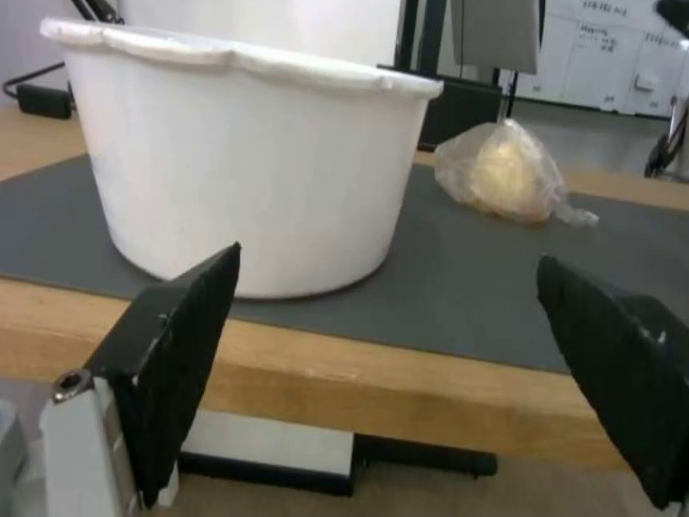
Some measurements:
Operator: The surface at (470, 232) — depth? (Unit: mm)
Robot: 360 millimetres
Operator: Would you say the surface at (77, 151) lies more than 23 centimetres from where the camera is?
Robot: yes
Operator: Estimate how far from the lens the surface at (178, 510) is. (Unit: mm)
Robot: 1037 millimetres
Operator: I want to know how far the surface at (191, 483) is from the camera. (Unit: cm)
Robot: 110.4 centimetres
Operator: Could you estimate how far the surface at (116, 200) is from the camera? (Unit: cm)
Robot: 21.7 centimetres
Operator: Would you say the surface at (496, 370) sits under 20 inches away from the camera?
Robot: yes
